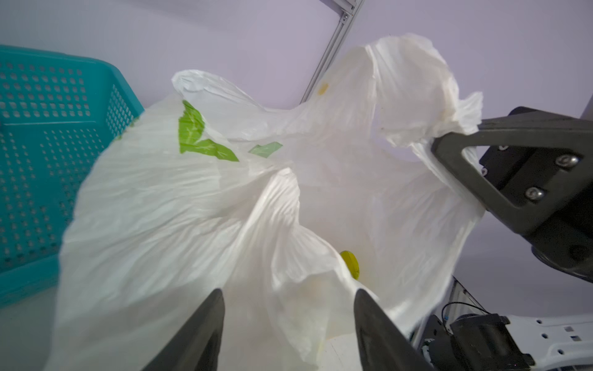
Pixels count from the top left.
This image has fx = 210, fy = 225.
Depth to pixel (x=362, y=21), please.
Looks like 67.4 cm.
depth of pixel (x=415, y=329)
About 44.9 cm.
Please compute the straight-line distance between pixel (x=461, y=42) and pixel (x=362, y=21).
Best guess: 29.3 cm.
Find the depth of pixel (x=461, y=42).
It's about 52.8 cm away.
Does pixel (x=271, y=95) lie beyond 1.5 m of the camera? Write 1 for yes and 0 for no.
0
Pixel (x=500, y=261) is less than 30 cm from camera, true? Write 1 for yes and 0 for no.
0
